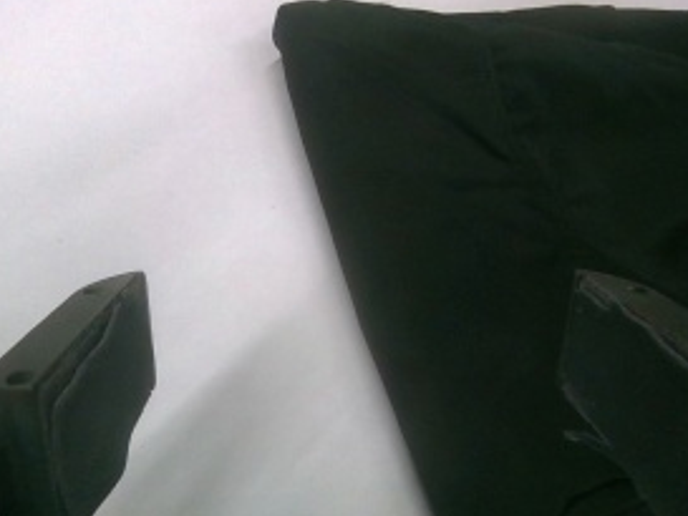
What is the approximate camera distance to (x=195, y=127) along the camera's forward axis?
0.586 feet

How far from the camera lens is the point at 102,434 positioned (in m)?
0.076

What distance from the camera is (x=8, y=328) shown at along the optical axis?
0.132 m

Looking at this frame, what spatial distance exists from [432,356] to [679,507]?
0.073 metres

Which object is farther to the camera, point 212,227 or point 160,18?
point 160,18

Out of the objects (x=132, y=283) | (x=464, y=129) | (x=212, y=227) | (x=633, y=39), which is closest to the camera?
(x=132, y=283)

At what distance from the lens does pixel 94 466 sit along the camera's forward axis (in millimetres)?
73

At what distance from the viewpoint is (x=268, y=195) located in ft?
0.558

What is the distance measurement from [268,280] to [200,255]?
0.069 ft

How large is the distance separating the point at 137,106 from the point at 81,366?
13.0 centimetres

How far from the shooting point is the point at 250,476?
128 mm

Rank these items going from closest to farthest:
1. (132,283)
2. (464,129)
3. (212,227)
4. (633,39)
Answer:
1. (132,283)
2. (212,227)
3. (464,129)
4. (633,39)

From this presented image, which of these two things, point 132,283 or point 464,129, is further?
point 464,129

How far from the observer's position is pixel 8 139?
0.160 m

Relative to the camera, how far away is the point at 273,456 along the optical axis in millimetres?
132

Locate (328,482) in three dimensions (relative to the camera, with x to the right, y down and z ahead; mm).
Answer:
(-4, 55, 132)

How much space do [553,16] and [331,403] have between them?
0.638ft

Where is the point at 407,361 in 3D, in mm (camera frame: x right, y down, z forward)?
(16, 26, 138)

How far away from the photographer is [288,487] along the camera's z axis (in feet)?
0.424

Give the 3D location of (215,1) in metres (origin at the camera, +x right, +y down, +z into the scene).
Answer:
(-0.051, -0.101, 0.213)

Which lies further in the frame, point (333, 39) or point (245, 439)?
point (333, 39)

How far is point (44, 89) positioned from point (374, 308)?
0.129 meters

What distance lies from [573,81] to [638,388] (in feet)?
0.553
